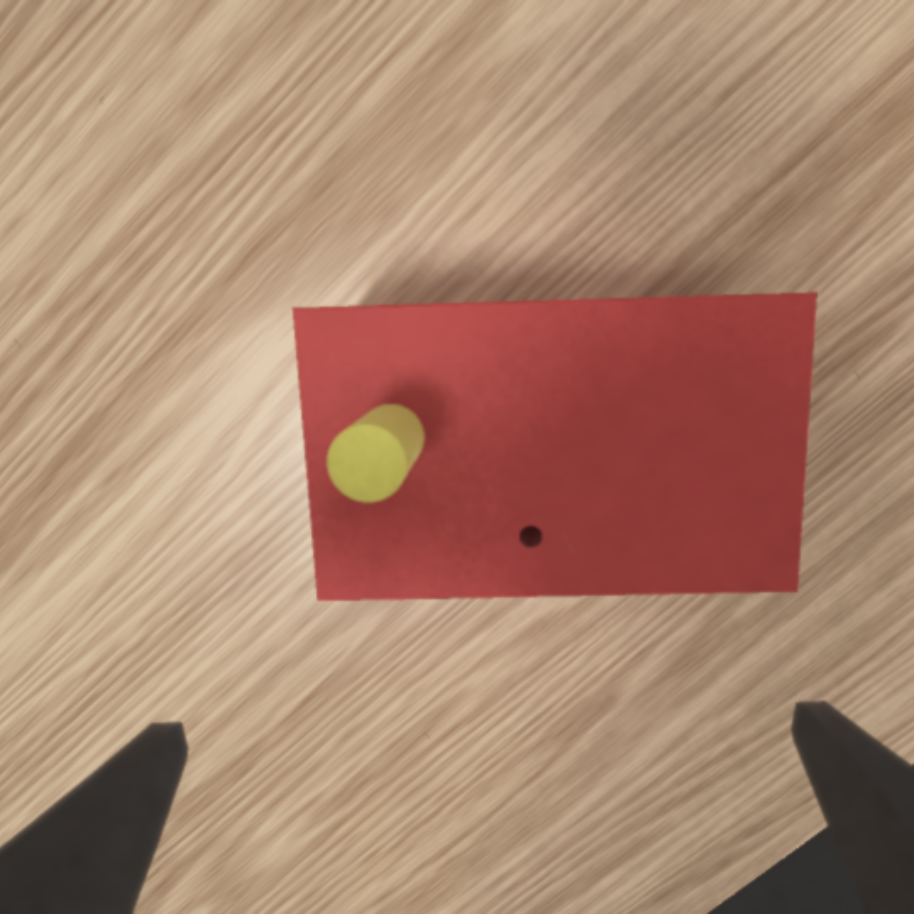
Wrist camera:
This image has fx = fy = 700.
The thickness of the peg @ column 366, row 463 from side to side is 1.4 centimetres.
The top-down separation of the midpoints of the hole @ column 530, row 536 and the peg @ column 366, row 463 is 3.7 centimetres.
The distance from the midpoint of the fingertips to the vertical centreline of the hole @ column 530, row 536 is 1.0 centimetres.
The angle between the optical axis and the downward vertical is 12 degrees.
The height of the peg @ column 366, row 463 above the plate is 2.7 centimetres.
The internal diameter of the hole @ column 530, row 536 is 0.5 centimetres.
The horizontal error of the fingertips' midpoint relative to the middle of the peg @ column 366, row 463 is 3.6 centimetres.
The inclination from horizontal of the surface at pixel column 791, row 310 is 0 degrees.
